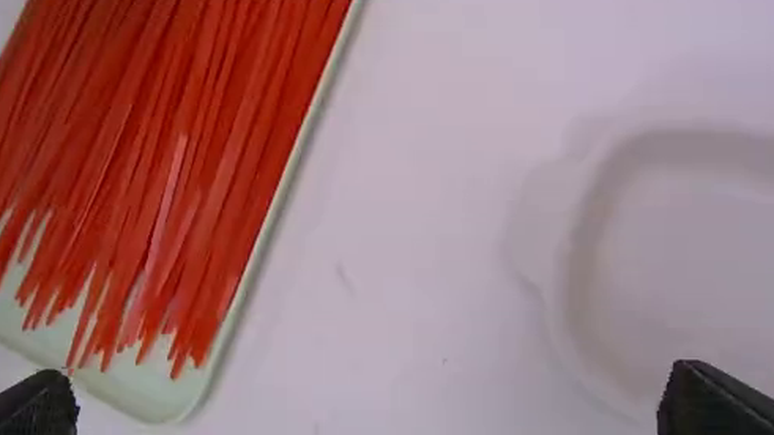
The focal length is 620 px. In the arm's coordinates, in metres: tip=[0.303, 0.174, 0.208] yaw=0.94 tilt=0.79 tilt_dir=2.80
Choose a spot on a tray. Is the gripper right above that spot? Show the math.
Tray: pixel (160, 404)
Where the gripper would land: (503, 374)
Error right in the image ≈ -0.200 m
Error up in the image ≈ -0.016 m
Image right, in the arm's axes = (cos(yaw), sin(yaw)) = (cos(0.94), sin(0.94)) = (0.590, 0.808)
Image up, in the arm's axes = (-sin(yaw), cos(yaw)) = (-0.808, 0.590)
Move = error right × image right + error up × image up = -0.200 × (0.590, 0.808) + (-0.016) × (-0.808, 0.590) = (-0.105, -0.171) m
Target = tip + move = (0.303, 0.174) + (-0.105, -0.171) = (0.198, 0.003) m
Distance to move = √((-0.105)² + (-0.171)²) = 0.201 m
Lined up (within 0.02 m)? 0.201 ≥ 0.02, so no
